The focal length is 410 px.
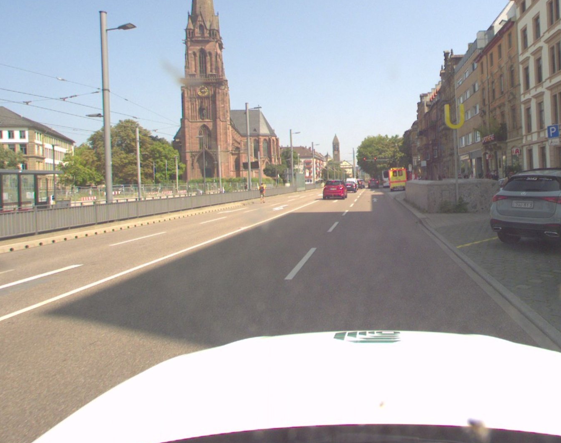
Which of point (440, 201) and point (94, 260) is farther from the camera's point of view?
point (440, 201)

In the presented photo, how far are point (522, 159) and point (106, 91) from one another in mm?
31381

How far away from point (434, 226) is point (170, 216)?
49.9 ft

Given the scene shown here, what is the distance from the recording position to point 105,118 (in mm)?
18741

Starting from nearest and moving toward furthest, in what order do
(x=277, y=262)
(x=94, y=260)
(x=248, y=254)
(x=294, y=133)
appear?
(x=277, y=262) < (x=248, y=254) < (x=94, y=260) < (x=294, y=133)

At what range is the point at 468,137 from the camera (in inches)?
2034

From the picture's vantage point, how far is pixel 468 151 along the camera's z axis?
5120 centimetres

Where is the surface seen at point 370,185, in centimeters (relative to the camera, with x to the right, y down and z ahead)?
(1555, -596, 6764)

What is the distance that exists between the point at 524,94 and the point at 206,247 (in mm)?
32339

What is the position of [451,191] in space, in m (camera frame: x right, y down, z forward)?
(7.13, -1.18, 15.84)

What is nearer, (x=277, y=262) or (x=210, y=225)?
(x=277, y=262)

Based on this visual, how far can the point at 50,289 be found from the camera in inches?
278

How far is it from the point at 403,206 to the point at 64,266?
17.1 meters

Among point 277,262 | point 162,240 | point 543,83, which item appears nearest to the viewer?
point 277,262

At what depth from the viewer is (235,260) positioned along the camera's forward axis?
8476mm

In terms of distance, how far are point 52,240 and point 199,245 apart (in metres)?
6.83

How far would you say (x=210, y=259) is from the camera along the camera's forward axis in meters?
8.63

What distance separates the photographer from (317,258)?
26.5 ft

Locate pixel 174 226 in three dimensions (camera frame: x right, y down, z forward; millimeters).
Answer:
(-4117, 109, 18115)

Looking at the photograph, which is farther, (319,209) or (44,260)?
(319,209)

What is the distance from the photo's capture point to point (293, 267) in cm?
731

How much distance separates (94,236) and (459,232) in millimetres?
12809

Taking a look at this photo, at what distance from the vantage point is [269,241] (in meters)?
11.0
